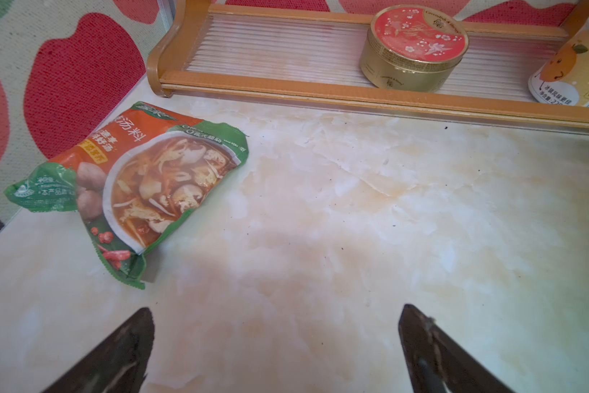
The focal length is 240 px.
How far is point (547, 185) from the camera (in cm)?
19.9
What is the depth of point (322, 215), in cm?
18.1
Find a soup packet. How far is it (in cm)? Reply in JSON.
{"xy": [138, 176], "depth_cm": 17.4}
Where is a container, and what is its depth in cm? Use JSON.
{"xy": [418, 42], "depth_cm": 24.4}
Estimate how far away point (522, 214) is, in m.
0.184
